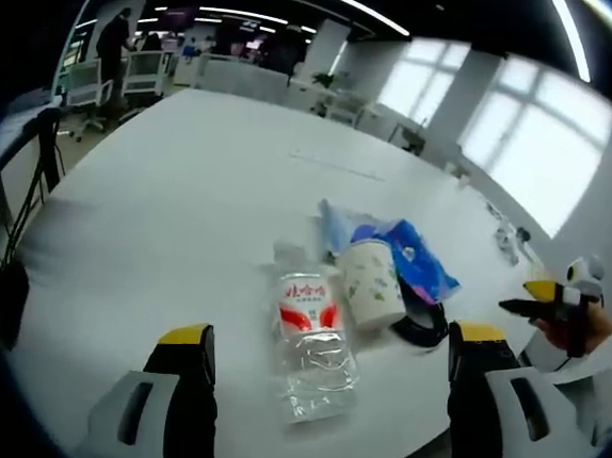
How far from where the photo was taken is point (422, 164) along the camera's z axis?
112.5cm

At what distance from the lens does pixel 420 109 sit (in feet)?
9.436

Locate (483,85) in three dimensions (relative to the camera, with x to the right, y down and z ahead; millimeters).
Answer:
(2221, -1874, 1776)

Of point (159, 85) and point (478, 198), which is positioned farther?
point (159, 85)

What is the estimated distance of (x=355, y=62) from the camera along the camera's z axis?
4499 mm

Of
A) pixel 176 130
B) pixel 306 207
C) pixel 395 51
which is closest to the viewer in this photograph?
pixel 306 207

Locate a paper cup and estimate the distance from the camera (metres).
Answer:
[370,282], 0.208 metres

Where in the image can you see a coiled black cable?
(423,326)

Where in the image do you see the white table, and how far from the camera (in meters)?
(174, 203), 0.269 meters

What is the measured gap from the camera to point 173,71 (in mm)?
3257

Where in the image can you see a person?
(112, 48)

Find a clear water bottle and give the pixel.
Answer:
(309, 334)

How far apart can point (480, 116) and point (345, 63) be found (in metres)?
3.884

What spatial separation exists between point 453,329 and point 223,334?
176 millimetres

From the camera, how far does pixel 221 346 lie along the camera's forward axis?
0.542ft

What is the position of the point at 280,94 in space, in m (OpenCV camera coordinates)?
(-0.142, -0.693, 1.017)

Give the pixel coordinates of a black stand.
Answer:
(39, 172)

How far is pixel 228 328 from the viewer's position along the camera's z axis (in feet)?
0.593

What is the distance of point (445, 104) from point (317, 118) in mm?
2724

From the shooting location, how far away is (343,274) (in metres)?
0.240

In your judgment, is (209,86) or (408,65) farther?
(408,65)

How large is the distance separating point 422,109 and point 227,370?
12.560ft

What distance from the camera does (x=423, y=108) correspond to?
2.812 m
